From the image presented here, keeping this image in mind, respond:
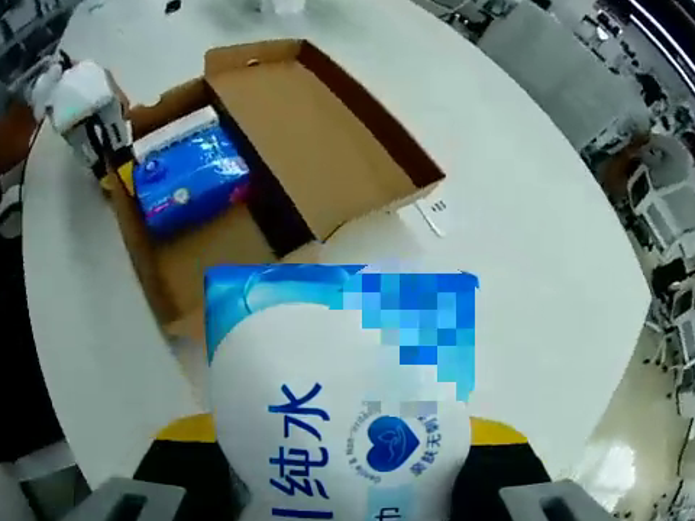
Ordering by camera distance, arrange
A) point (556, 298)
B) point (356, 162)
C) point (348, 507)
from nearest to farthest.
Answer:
point (348, 507) < point (356, 162) < point (556, 298)

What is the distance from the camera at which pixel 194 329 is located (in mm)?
252

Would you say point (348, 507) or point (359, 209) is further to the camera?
point (359, 209)

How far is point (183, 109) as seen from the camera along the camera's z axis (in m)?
0.33

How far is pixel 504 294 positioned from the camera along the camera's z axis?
402mm

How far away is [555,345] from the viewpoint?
1.292ft

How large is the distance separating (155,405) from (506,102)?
897mm

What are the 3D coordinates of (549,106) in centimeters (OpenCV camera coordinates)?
(61.5, -47.6, 68.8)

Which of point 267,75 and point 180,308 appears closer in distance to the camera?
point 180,308

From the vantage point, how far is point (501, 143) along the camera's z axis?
0.53 meters

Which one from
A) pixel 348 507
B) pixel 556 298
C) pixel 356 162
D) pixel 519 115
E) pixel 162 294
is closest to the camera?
pixel 348 507

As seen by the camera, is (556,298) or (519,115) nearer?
(556,298)

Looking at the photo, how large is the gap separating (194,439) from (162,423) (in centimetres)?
26.7

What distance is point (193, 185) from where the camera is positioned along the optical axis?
0.962 feet

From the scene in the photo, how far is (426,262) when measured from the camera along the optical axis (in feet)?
1.28

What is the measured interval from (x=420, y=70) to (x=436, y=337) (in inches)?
26.55

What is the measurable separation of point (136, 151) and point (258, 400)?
35.8cm

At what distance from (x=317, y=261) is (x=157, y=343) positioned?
8.37 inches

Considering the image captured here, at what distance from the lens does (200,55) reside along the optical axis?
18.43 inches

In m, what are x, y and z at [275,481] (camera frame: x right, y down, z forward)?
(-0.019, 0.059, 0.065)

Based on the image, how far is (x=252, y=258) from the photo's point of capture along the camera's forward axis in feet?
1.11

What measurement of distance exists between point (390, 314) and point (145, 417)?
0.33m

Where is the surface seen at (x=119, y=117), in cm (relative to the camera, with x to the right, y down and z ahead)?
(-25.9, -17.3, 25.2)
